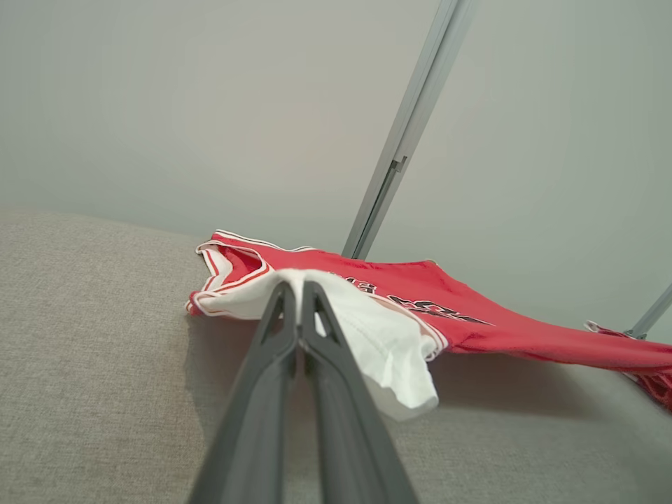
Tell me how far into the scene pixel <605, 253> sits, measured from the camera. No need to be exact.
993 mm
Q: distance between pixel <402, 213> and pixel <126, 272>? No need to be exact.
625 mm
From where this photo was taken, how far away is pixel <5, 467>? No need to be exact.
138 mm
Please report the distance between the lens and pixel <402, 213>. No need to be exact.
810 mm
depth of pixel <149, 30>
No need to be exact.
530 mm
